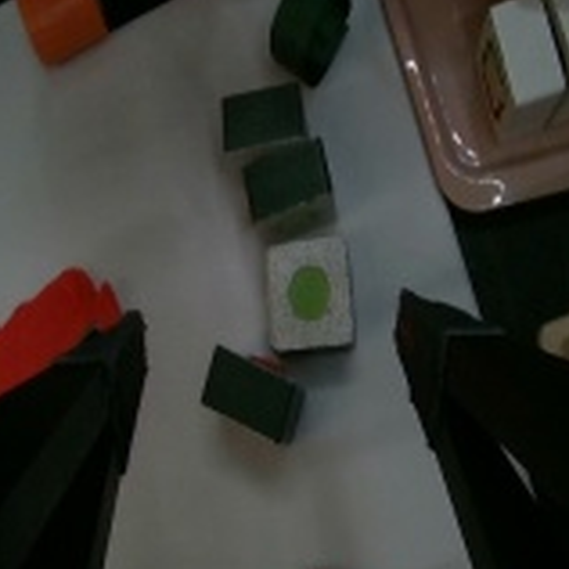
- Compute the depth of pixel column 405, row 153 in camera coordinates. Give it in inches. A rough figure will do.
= 11
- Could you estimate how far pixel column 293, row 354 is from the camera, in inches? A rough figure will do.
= 10
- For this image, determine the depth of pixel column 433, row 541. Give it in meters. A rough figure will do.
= 0.25
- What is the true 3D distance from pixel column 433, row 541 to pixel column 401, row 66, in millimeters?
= 168
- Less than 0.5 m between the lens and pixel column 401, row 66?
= yep
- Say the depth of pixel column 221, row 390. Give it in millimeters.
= 236
